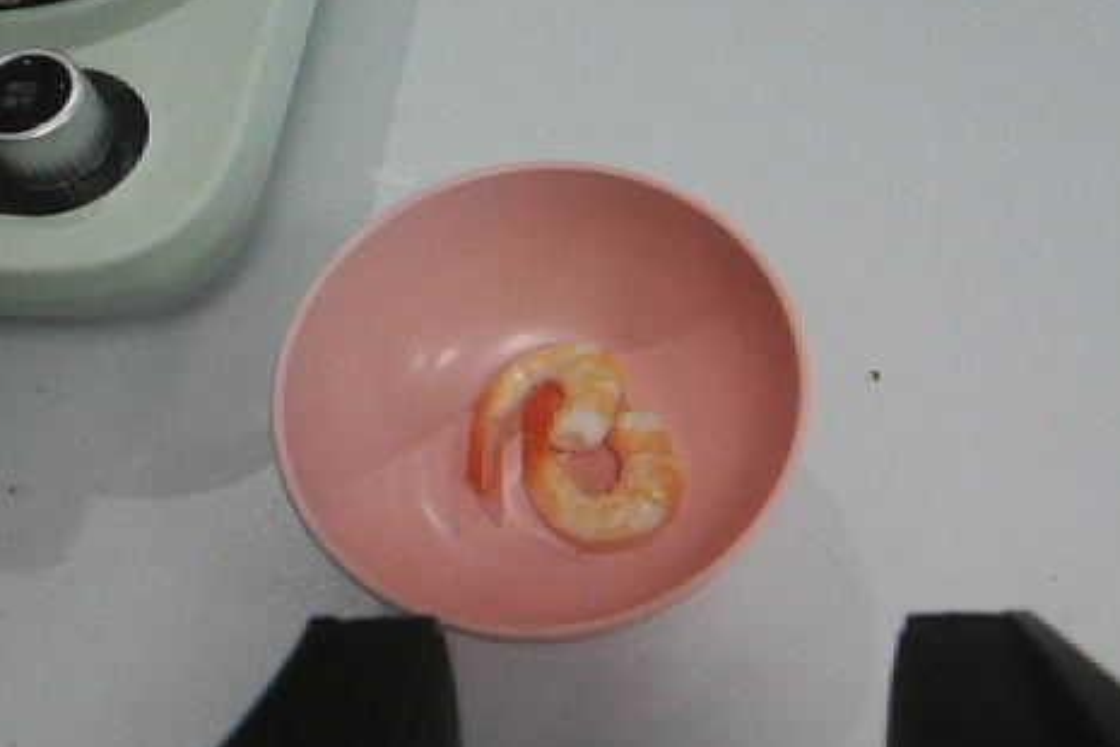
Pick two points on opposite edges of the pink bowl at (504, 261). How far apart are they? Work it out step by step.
True size ≈ 13.3 cm
Opposite edges: (273, 401), (805, 401)
Apparent size = 805 - 273 = 532 px
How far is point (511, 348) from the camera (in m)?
0.35
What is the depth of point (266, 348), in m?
0.37
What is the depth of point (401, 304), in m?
0.33
